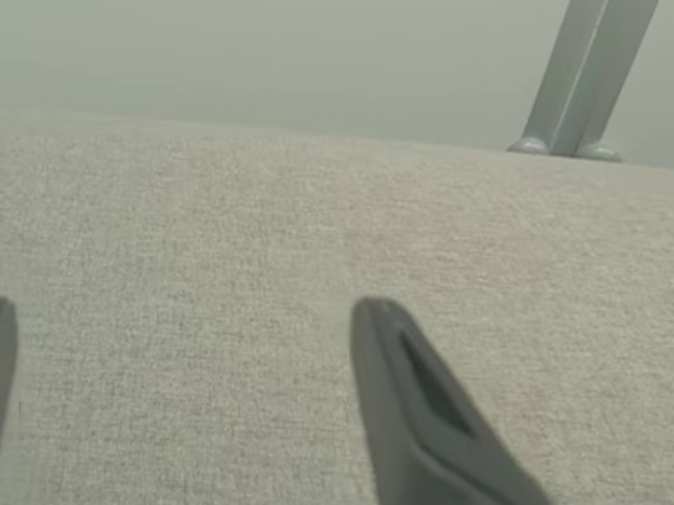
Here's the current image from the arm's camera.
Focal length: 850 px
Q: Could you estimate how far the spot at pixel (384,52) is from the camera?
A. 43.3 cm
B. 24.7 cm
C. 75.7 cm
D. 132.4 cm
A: C
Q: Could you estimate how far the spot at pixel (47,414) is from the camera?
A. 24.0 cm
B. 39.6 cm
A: A
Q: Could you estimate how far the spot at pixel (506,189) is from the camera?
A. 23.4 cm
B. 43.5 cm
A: B
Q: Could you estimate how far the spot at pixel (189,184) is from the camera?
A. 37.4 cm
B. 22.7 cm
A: A
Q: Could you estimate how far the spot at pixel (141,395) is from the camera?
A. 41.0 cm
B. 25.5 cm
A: B
